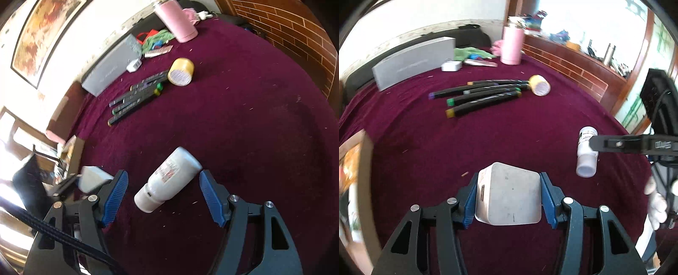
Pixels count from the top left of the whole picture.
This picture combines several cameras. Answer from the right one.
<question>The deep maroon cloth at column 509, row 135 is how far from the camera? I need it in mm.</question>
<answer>That's 192 millimeters.</answer>
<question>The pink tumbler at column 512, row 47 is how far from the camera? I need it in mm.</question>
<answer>The camera is 345 millimeters from the pink tumbler at column 512, row 47.</answer>
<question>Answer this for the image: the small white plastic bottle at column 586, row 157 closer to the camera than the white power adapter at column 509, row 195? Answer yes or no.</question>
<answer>No.</answer>
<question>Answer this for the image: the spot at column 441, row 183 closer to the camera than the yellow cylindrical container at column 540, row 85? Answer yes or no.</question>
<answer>Yes.</answer>
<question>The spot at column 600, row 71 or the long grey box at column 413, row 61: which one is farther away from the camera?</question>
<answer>I think the spot at column 600, row 71.</answer>
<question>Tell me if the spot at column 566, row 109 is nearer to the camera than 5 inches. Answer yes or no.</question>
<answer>No.</answer>
